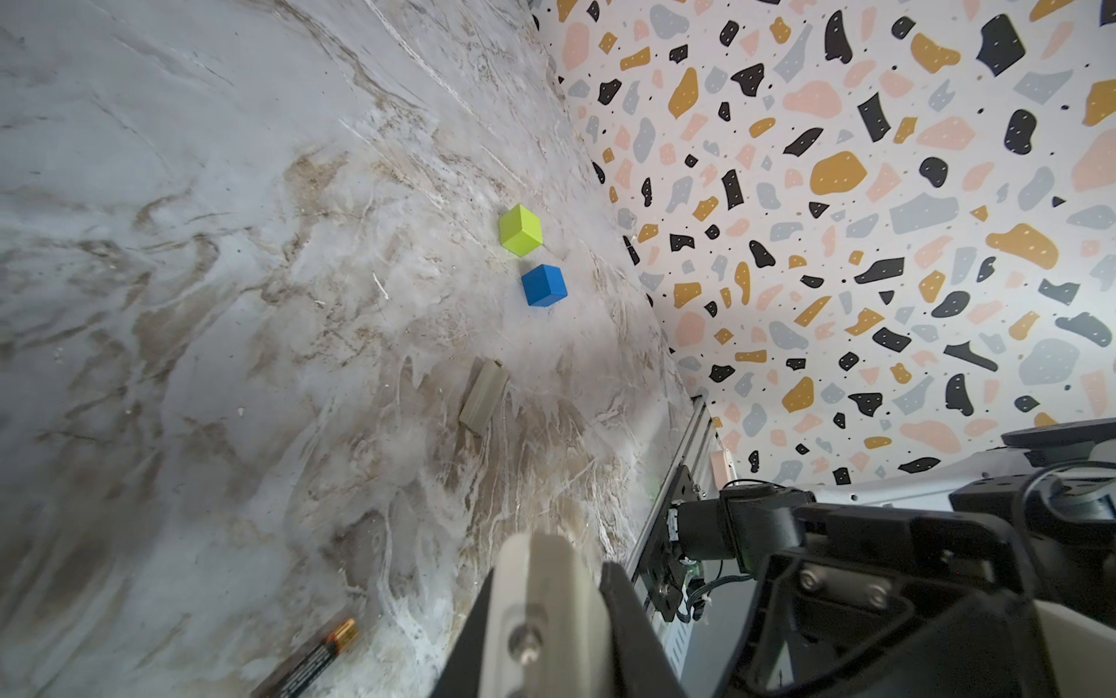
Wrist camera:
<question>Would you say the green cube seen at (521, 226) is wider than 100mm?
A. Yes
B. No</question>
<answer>B. No</answer>
